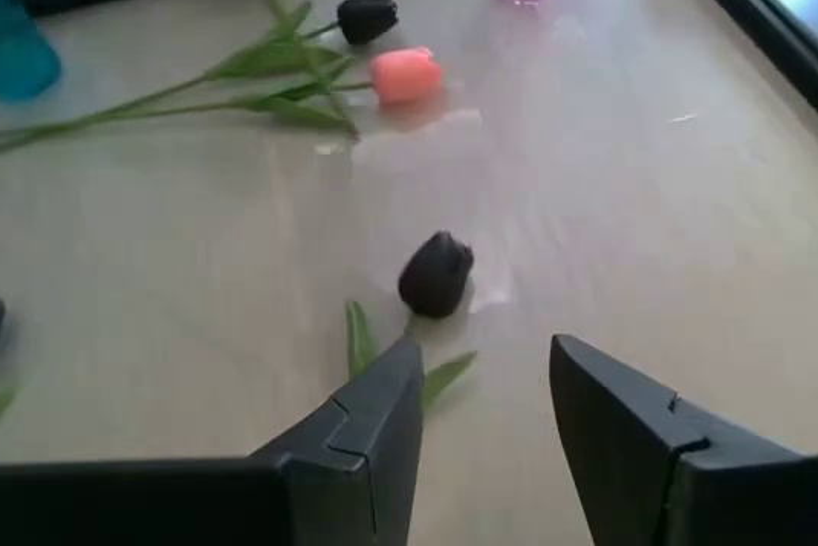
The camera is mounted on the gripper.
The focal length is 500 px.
Looking down the gripper's axis, how far ahead of the tips is the dark tulip at (x=442, y=262)? Use cm. Use a full sentence. -> The forward offset of the dark tulip at (x=442, y=262) from the gripper's fingertips along the gripper's pointing direction is 14.9 centimeters.
If I wanted my jaws lined up with the dark tulip at (x=442, y=262), how far would I slide sideways? Use cm. Use a full sentence. -> The off-center distance of the dark tulip at (x=442, y=262) from the gripper centerline is 1.5 centimeters left.
Please report the left/right offset of the pink tulip at (x=407, y=74) from the gripper. Use cm. Use a full sentence. -> The side-to-side move that centers the gripper on the pink tulip at (x=407, y=74) is 4.0 centimeters left.
Tell me the sideways offset of the leaf at (x=442, y=377) relative to the end effector. Use cm. Use a full sentence. -> Relative to the jaws, the side-to-side position of the leaf at (x=442, y=377) is 1.4 centimeters left.
How far is the leaf at (x=442, y=377) in front of your fingers, counting only the direction they point? Use cm. Use a full sentence. -> Measured along the approach axis, the fingertips are short of the leaf at (x=442, y=377) by 12.6 centimeters.
How far does the hand need to go straight ahead to be even with the pink tulip at (x=407, y=74)? Use cm. Use a full sentence. -> Only counting the approach direction, the pink tulip at (x=407, y=74) is forward of the fingertip plane by 26.7 centimeters.
